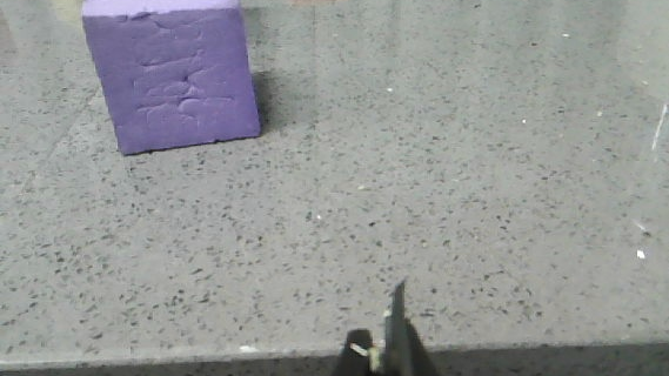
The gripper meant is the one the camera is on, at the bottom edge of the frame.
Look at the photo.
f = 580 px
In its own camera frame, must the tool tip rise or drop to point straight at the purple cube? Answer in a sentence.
Camera frame says up.
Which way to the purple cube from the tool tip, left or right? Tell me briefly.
The purple cube? left.
